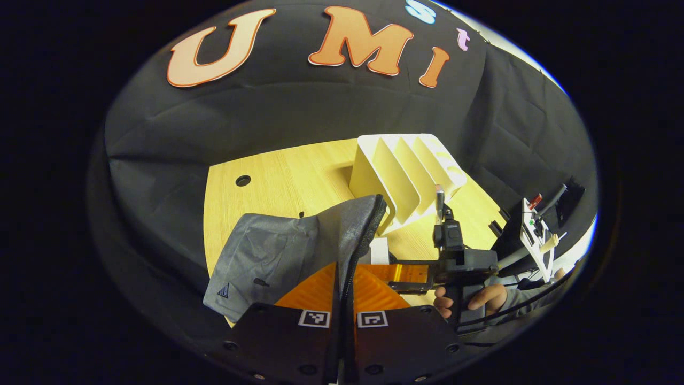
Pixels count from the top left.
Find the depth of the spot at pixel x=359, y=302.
75 millimeters
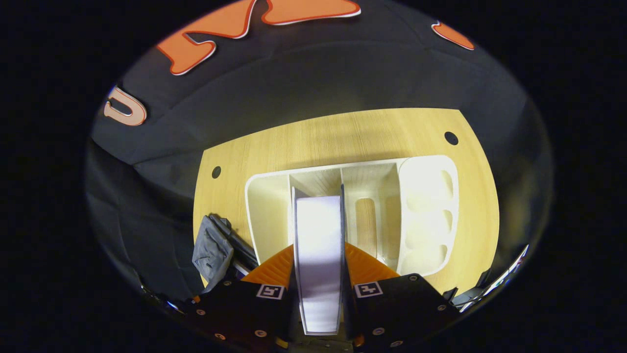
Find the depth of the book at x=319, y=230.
115 millimeters
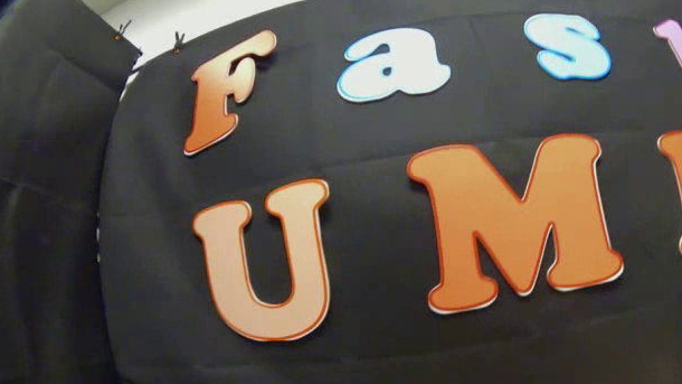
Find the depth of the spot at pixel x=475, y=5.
581 millimeters
